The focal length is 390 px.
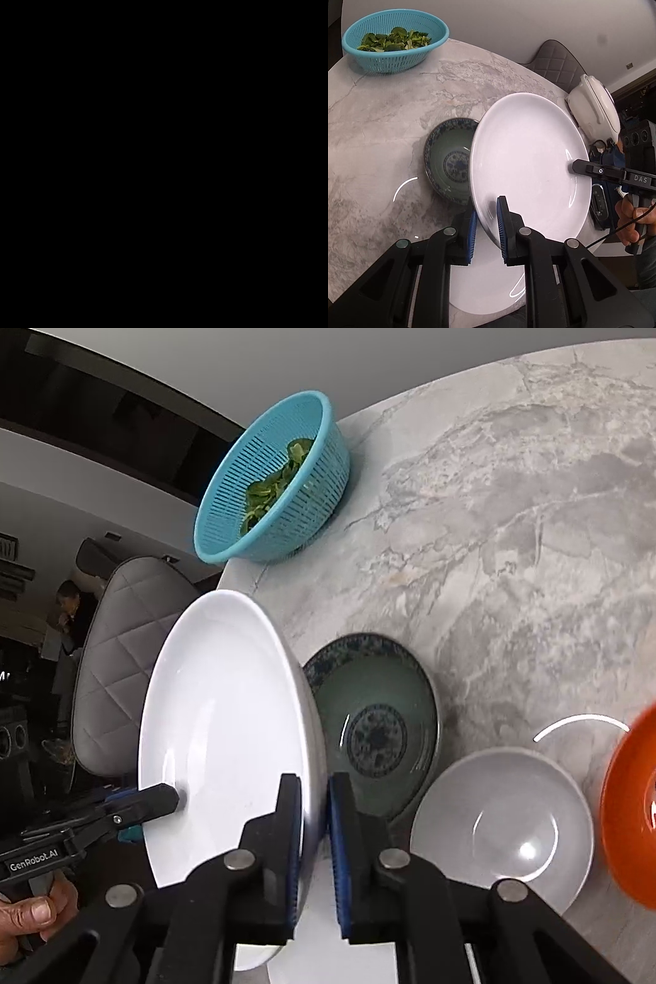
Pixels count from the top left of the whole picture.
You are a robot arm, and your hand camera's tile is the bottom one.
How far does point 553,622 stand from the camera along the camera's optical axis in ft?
0.763

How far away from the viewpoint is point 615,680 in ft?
0.632

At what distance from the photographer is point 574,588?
0.225 m

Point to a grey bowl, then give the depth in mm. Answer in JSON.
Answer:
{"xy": [502, 824], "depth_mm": 219}

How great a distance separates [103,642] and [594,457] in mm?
866

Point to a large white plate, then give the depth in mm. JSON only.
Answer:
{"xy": [214, 728], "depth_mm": 200}

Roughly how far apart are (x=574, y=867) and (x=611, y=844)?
0.033 m

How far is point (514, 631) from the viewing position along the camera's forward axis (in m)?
0.252

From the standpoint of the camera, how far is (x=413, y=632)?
12.45 inches

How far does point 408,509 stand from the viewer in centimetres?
35.4

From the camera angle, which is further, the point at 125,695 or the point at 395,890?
the point at 125,695

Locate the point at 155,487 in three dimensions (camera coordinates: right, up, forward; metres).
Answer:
(-0.915, 0.933, 1.802)

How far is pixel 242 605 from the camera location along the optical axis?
0.155 meters

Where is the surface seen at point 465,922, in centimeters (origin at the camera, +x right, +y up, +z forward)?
(3.0, -5.4, 6.2)

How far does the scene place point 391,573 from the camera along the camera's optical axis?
349mm

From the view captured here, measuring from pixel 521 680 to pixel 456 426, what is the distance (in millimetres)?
274

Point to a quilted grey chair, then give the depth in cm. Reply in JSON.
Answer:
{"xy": [119, 660], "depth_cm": 74.2}

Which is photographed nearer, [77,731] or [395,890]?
[395,890]

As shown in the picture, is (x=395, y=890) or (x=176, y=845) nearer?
(x=395, y=890)

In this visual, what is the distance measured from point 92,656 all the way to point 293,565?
0.533 metres
